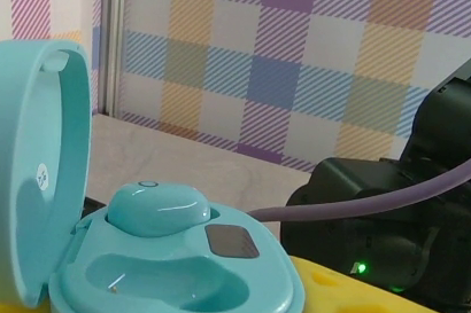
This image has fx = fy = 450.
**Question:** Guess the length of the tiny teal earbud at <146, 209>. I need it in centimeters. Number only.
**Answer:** 2

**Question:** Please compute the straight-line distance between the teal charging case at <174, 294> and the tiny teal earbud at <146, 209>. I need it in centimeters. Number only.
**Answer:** 2

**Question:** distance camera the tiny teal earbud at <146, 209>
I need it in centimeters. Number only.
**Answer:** 8

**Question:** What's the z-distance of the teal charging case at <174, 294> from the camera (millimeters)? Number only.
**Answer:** 68

